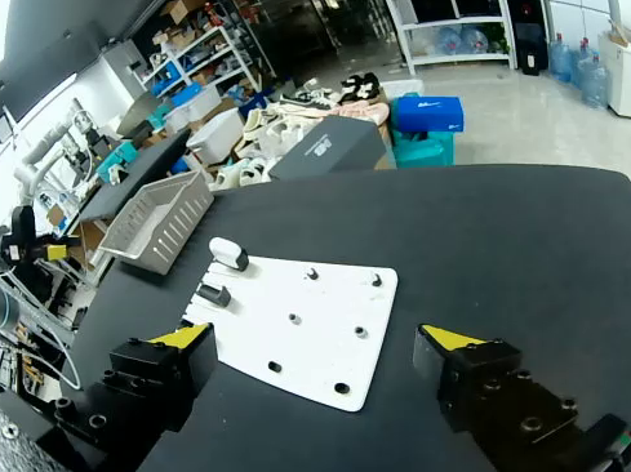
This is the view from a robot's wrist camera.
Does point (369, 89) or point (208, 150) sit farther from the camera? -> Point (208, 150).
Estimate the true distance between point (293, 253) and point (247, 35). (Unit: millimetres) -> Approximately 3667 mm.
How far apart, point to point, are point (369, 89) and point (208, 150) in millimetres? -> Approximately 1105 mm.
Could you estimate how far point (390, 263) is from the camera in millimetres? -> Approximately 308 mm.
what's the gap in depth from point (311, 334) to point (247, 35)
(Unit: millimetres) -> Approximately 2489 mm.
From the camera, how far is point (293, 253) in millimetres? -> Approximately 384 mm.
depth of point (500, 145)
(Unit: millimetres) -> Approximately 1346 mm.
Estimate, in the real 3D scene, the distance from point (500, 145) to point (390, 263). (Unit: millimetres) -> Approximately 1601 mm.
